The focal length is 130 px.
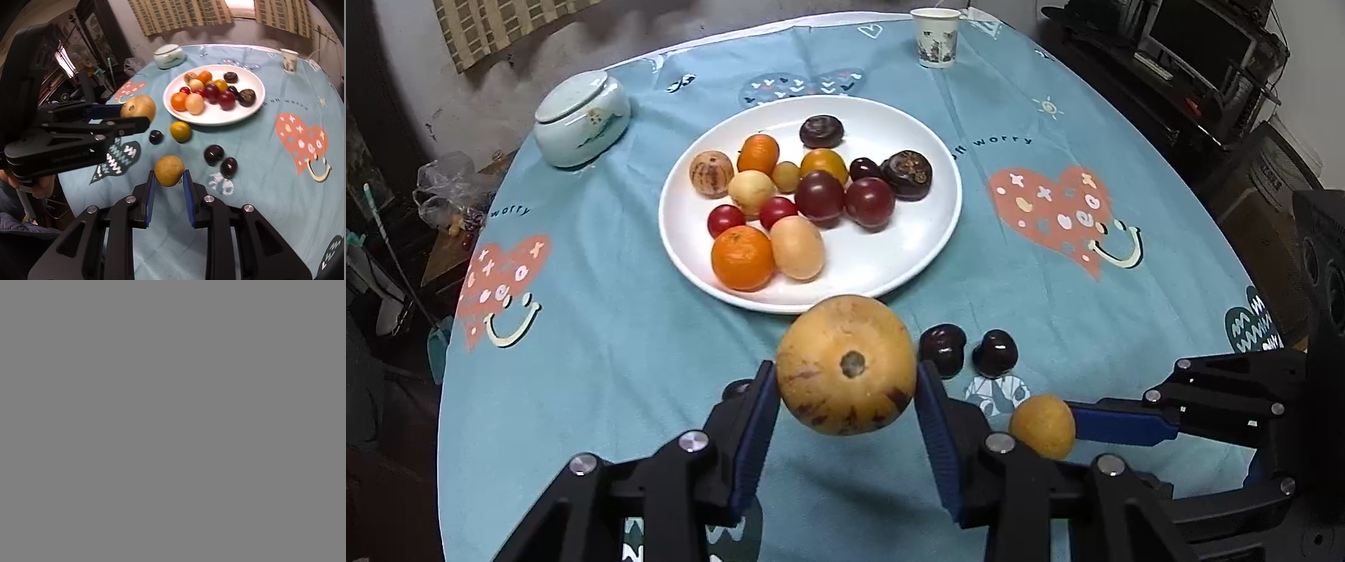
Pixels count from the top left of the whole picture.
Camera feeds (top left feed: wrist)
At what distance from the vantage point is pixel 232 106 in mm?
262

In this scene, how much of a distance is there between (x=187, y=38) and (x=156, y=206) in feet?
4.329

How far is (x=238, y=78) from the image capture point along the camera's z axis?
0.307 meters

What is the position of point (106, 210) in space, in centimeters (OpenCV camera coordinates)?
(-4.1, 4.5, 7.0)

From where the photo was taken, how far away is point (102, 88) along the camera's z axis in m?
2.403

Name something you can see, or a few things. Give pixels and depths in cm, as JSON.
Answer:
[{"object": "yellow-orange fruit", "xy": [181, 131], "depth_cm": 24.7}, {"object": "small dark fruit", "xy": [156, 137], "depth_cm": 27.5}, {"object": "small yellow-brown fruit", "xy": [169, 170], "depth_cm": 10.9}]

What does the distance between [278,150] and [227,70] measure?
276 mm

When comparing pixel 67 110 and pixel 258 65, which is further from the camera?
pixel 258 65

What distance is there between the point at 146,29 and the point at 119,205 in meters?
1.480

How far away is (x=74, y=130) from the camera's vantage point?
0.254 ft

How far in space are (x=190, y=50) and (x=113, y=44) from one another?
1197 mm

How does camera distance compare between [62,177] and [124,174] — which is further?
[62,177]

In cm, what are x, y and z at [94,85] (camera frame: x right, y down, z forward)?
(-183.6, -134.0, 259.0)

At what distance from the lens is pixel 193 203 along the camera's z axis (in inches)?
2.95

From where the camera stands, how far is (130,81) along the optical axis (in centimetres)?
53.4

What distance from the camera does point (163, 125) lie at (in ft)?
1.011

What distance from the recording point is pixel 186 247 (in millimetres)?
148

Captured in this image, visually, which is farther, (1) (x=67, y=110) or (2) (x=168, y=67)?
(2) (x=168, y=67)
